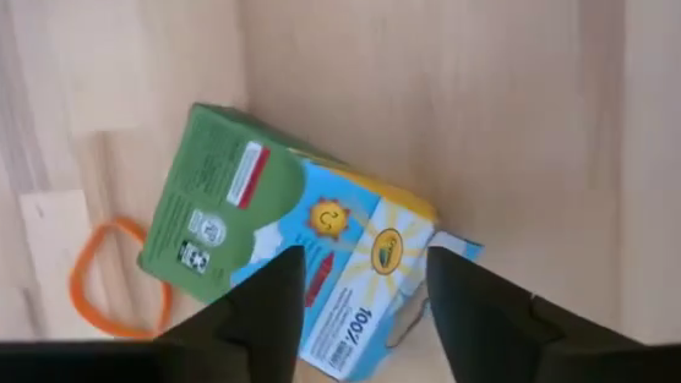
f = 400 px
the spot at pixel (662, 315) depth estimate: 0.14m.
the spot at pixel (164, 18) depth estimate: 0.16m.
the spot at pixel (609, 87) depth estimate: 0.13m.
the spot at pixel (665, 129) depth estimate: 0.13m.
